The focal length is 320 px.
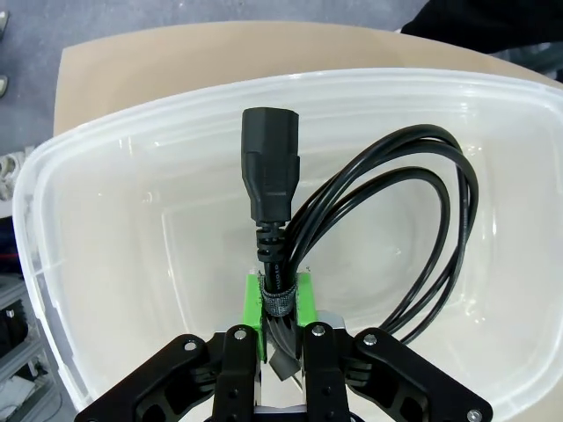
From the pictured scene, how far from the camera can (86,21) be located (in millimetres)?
1018

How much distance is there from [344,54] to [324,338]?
21.0 centimetres

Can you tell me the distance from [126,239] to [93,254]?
1.63 inches

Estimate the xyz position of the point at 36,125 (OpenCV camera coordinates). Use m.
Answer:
(-1.085, -0.408, 1.084)

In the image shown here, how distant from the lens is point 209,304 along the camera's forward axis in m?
0.25

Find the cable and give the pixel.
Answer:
[269, 167]

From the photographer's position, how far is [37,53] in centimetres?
103.0

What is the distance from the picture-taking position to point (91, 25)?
3.354ft

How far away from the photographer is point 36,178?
0.12 meters

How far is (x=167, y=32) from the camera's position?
0.22 m

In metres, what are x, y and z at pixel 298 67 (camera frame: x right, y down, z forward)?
(0.014, -0.114, 0.226)

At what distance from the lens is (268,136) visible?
0.11 m

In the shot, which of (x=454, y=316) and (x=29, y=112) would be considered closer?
(x=454, y=316)

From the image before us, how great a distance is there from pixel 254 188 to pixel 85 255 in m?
0.13

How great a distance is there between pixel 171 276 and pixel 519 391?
283 mm

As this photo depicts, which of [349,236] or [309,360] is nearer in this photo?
[309,360]

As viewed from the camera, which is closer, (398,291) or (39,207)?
(39,207)

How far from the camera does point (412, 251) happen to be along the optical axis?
0.791 ft
